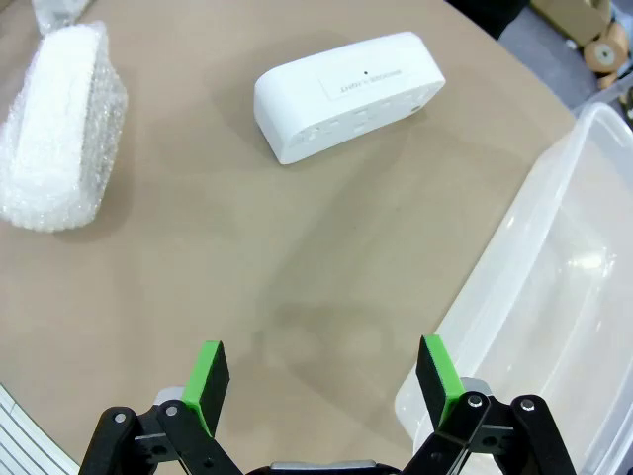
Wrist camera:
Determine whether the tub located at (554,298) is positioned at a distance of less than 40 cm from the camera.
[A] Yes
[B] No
[A] Yes
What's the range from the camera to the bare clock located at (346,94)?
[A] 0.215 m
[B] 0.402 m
[A] 0.215 m
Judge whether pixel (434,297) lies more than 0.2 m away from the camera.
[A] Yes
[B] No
[A] Yes
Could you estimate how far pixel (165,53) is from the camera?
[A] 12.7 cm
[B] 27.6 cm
[B] 27.6 cm
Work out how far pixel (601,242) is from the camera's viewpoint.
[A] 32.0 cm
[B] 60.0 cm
[A] 32.0 cm
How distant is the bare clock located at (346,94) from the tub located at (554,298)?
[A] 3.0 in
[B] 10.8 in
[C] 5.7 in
[B] 10.8 in
